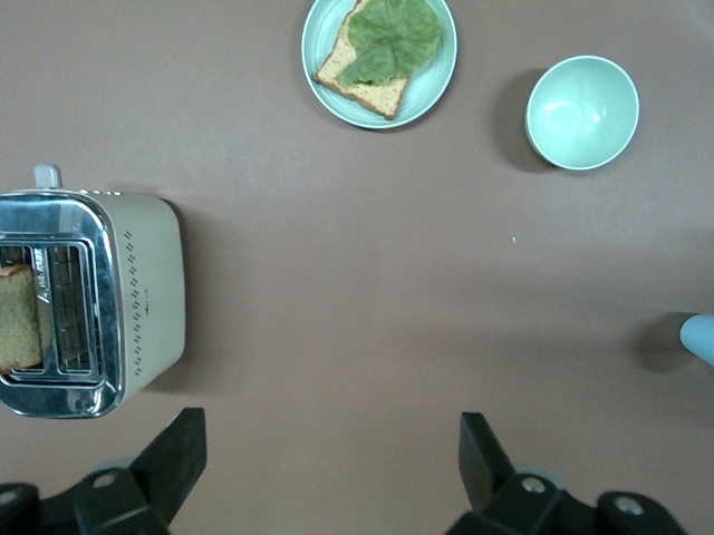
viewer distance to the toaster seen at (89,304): 46.6 centimeters.
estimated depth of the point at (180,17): 57.6 centimeters.
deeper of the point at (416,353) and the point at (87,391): The point at (416,353).
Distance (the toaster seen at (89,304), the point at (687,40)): 79.5 centimeters.
